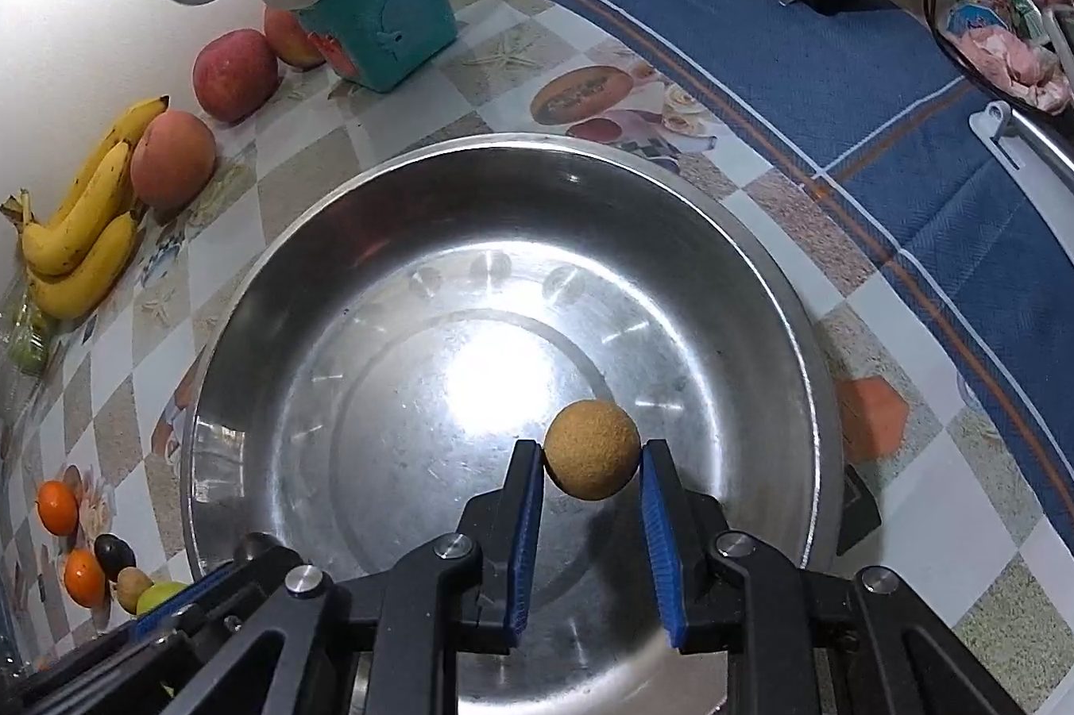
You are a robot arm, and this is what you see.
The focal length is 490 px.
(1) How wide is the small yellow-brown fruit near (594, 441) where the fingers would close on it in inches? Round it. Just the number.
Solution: 1
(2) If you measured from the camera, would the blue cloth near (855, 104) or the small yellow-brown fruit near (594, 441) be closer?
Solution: small yellow-brown fruit
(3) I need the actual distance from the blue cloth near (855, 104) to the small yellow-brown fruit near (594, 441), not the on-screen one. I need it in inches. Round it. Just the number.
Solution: 8
